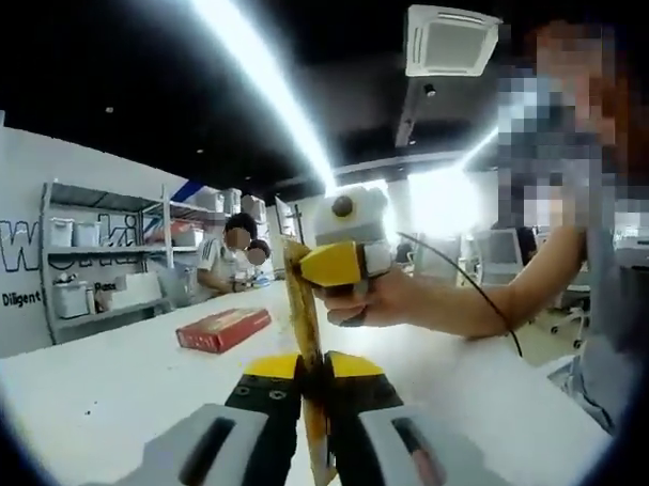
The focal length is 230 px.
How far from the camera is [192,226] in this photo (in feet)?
10.480

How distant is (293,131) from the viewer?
3.098m

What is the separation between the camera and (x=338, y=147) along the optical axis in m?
3.967

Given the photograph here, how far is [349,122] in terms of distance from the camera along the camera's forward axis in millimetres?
3134

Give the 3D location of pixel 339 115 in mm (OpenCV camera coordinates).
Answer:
(223, -1865, 2934)

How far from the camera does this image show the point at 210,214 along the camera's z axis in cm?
313.9

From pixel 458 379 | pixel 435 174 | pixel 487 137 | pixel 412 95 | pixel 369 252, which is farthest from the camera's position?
pixel 435 174

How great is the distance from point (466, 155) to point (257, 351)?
5.238 metres

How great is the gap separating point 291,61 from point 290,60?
0.018m

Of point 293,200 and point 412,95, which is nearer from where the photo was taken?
point 412,95

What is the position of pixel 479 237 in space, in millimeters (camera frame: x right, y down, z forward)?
(1311, -55, 1584)

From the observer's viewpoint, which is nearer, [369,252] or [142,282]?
[369,252]

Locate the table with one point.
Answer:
(103, 386)

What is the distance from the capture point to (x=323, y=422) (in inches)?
3.50

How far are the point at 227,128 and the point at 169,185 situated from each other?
139.1 cm

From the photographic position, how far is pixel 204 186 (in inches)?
147.70

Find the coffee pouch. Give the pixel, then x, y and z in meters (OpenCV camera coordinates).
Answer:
(302,343), at (-0.011, 0.048, 0.101)

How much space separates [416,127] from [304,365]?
4.174 metres

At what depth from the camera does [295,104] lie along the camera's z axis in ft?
8.135
